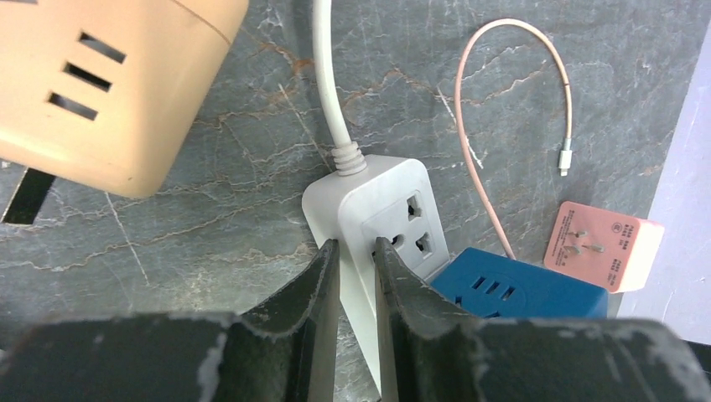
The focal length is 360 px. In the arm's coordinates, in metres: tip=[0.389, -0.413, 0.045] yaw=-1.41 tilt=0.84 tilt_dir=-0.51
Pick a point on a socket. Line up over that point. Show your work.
Socket: pixel (374, 204)
Going straight down, the gripper lands at: (356, 247)
Offset right in the image ≈ 0.006 m
Offset up in the image ≈ 0.018 m
Image right, in the arm's axes = (cos(yaw), sin(yaw)) = (cos(-1.41), sin(-1.41)) = (0.160, -0.987)
Image up, in the arm's axes = (-sin(yaw), cos(yaw)) = (0.987, 0.160)
Move = offset right * image right + offset up * image up = 0.006 * (0.160, -0.987) + 0.018 * (0.987, 0.160) = (0.019, -0.003) m
Goal = tip + move = (0.389, -0.413) + (0.019, -0.003) = (0.408, -0.416) m
Distance to move = sqrt(0.019^2 + (-0.003)^2) = 0.019 m
Lined up already (within 0.02 m)? 0.019 < 0.02, so yes
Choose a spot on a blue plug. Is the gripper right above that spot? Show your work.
Blue plug: pixel (500, 286)
Going straight down, the gripper lands at: (356, 247)
Offset right in the image ≈ 0.042 m
Offset up in the image ≈ -0.014 m
Image right, in the arm's axes = (cos(yaw), sin(yaw)) = (cos(-1.41), sin(-1.41)) = (0.160, -0.987)
Image up, in the arm's axes = (-sin(yaw), cos(yaw)) = (0.987, 0.160)
Move = offset right * image right + offset up * image up = 0.042 * (0.160, -0.987) + (-0.014) * (0.987, 0.160) = (-0.007, -0.044) m
Goal = tip + move = (0.389, -0.413) + (-0.007, -0.044) = (0.382, -0.457) m
Distance to move = sqrt((-0.007)^2 + (-0.044)^2) = 0.045 m
Lined up (within 0.02 m)? 0.045 >= 0.02, so no
